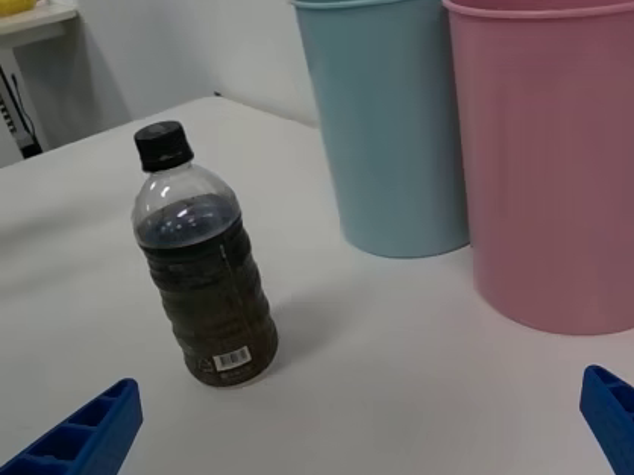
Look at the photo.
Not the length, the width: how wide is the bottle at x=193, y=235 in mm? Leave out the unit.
63
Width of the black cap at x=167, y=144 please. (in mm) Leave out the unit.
28
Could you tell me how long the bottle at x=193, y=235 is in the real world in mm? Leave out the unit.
182
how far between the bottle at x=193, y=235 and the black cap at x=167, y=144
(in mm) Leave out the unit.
56
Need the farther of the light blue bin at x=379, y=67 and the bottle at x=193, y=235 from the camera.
light blue bin
